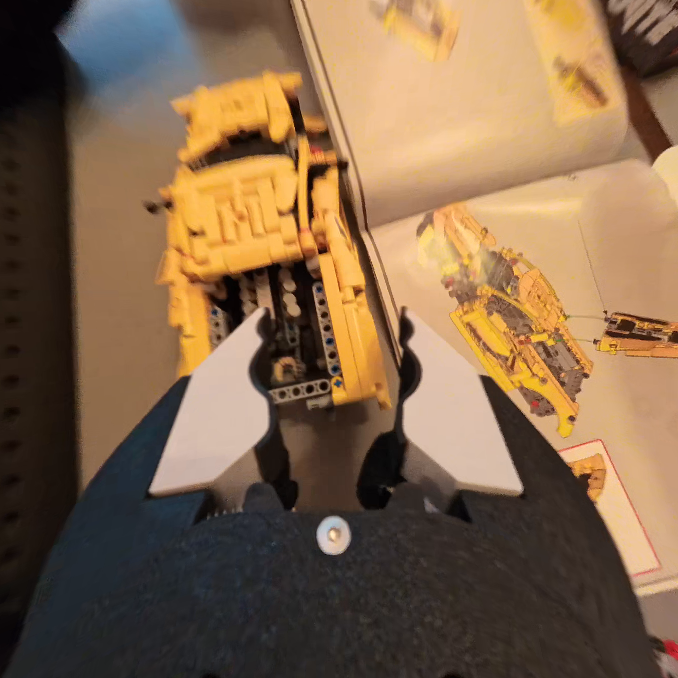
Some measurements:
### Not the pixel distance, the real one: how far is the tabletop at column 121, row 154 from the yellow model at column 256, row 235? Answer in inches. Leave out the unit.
8.0

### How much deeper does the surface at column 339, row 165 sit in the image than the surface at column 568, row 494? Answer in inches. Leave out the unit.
4.9

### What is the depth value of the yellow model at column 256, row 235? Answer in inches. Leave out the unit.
6.0

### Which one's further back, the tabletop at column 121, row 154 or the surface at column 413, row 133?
tabletop at column 121, row 154

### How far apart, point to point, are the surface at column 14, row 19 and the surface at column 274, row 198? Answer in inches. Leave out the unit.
11.0

